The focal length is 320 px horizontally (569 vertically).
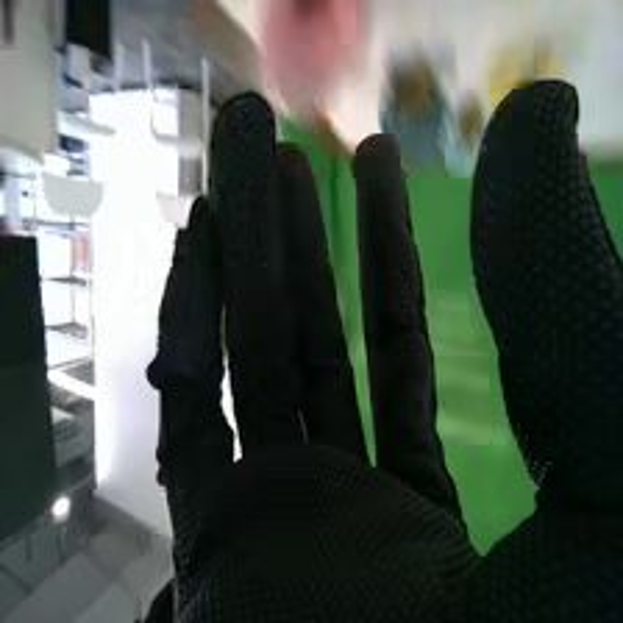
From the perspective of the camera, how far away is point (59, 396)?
157.89 inches

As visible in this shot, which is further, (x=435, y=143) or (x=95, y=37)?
(x=95, y=37)

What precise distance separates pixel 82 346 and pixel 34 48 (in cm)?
288.5

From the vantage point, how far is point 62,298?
3.944 metres

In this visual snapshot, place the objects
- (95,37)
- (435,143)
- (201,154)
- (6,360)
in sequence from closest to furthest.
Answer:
(435,143), (6,360), (95,37), (201,154)

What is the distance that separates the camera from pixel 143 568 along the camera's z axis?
106.69 inches

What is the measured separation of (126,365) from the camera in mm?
2974

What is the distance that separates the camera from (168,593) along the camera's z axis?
8.909ft

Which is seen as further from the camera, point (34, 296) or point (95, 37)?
point (95, 37)

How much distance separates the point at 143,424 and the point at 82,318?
5.499 feet

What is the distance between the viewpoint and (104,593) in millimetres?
2482

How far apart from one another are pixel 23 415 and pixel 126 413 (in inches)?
103.74

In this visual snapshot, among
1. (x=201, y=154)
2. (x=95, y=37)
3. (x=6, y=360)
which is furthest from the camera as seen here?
(x=201, y=154)

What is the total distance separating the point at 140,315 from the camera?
2.909 metres

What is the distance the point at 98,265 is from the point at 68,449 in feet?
5.241

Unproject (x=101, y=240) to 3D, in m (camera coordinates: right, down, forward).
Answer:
(-2.059, -0.372, 3.014)

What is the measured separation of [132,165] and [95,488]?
185.0 centimetres

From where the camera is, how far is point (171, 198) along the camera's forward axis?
253.7cm

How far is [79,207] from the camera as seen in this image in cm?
246.9

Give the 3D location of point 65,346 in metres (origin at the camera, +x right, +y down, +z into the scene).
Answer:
(-3.095, 0.261, 3.867)

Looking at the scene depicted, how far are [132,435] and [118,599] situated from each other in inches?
32.57

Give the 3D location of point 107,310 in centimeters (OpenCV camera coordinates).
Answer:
(-201.2, 0.6, 302.6)

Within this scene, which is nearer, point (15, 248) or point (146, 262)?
point (15, 248)
